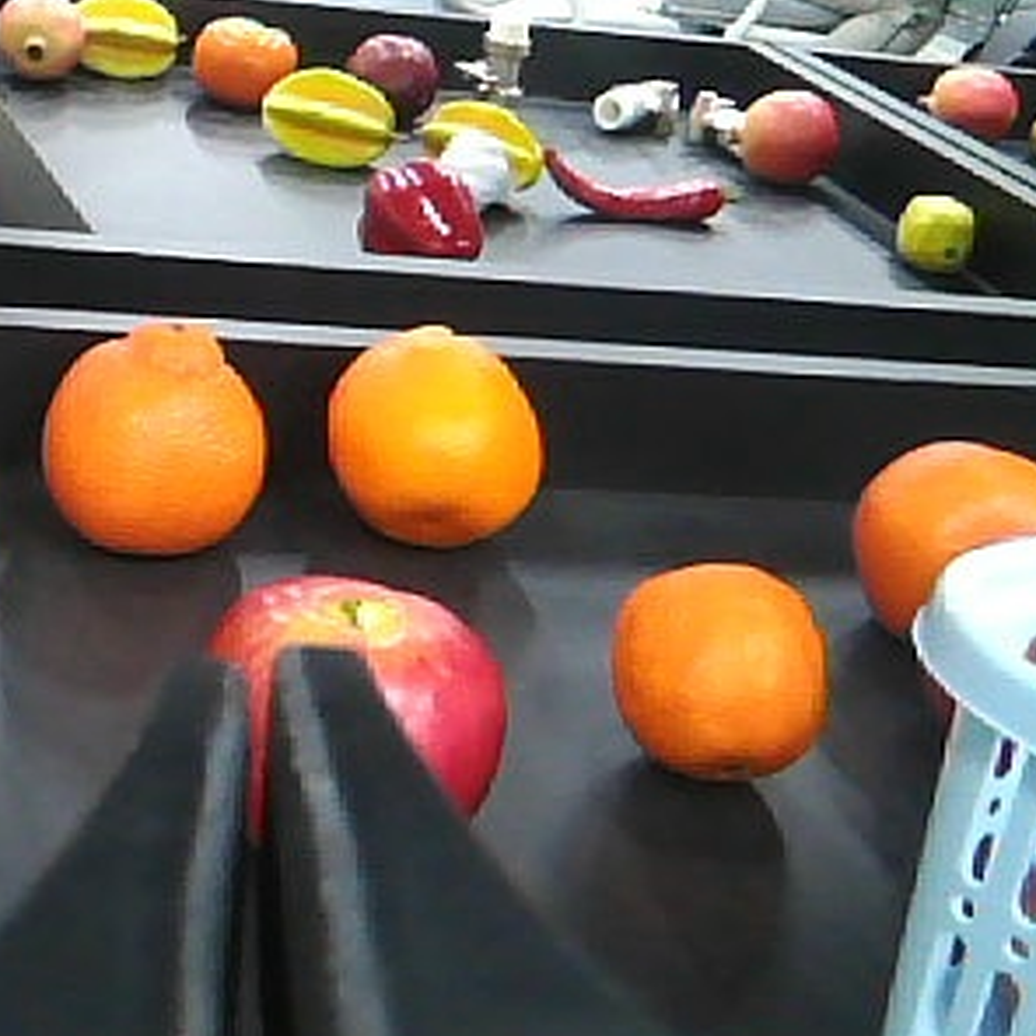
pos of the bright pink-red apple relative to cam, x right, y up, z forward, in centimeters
[65.8, 21.7, 162.4]

